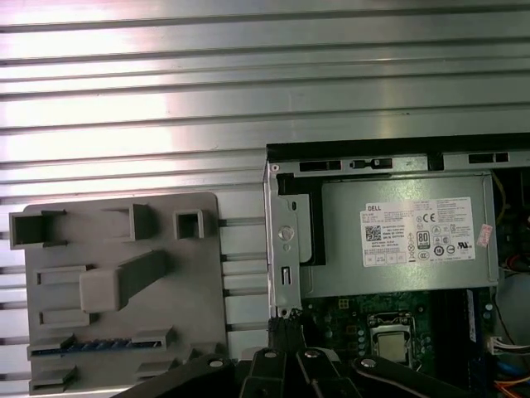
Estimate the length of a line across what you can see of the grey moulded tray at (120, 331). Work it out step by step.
Actual size: about 21.7 cm
Edges: (28, 300), (221, 284)
Size in the image = sqrt((221 - 28)^2 + (300 - 284)^2) = 194 px
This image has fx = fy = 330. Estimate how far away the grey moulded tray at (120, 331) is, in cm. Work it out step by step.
Distance = focal length * actual size / size in the image = 330 * 21.7 / 194 = 36.9 cm
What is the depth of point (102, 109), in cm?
37.8
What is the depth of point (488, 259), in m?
0.22
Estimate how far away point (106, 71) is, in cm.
38.0
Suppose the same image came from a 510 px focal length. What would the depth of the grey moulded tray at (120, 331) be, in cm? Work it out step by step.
Distance = focal length * actual size / size in the image = 510 * 21.7 / 194 = 57.0 cm
